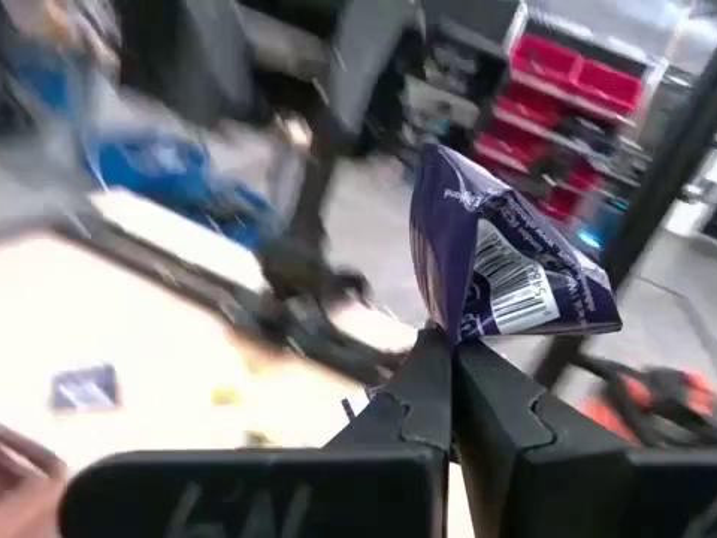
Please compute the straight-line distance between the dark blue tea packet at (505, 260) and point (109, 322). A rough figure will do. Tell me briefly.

The distance separating the dark blue tea packet at (505, 260) and point (109, 322) is roughly 645 mm.

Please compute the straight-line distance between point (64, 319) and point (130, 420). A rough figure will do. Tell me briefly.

The distance separating point (64, 319) and point (130, 420) is roughly 185 mm.

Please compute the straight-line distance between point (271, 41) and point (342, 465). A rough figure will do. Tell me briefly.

The distance separating point (271, 41) and point (342, 465) is roughly 171 mm.

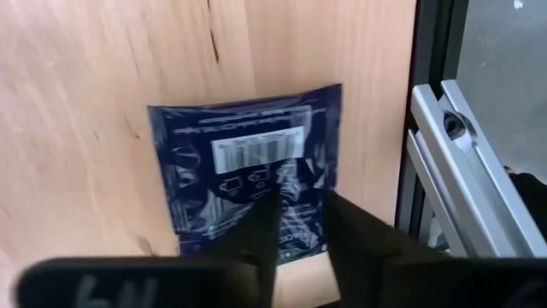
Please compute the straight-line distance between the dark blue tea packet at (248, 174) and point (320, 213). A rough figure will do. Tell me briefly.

The distance separating the dark blue tea packet at (248, 174) and point (320, 213) is roughly 33 mm.

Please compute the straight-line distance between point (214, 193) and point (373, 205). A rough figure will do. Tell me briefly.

The distance separating point (214, 193) and point (373, 205) is roughly 67 mm.

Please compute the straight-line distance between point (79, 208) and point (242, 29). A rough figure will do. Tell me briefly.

The distance separating point (79, 208) and point (242, 29) is roughly 74 mm.

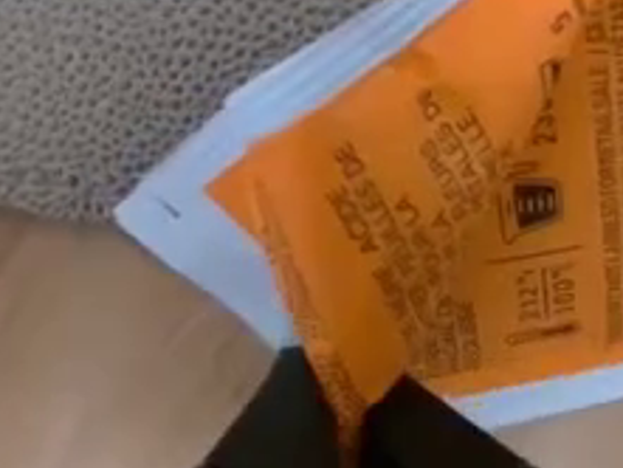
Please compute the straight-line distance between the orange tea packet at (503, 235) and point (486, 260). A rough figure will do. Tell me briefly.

The distance separating the orange tea packet at (503, 235) and point (486, 260) is roughly 3 mm.

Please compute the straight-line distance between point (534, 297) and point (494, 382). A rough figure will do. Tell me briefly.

The distance separating point (534, 297) and point (494, 382) is roughly 11 mm.

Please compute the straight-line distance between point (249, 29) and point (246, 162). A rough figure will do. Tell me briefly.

The distance separating point (249, 29) and point (246, 162) is roughly 16 mm.

